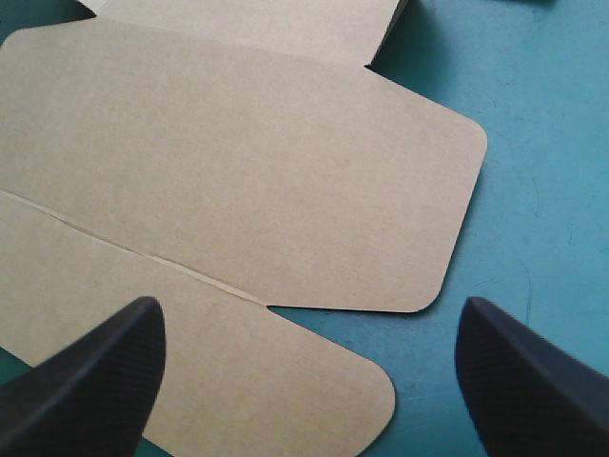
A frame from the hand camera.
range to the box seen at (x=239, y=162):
34.2 cm
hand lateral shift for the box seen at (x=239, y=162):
left by 4.9 cm
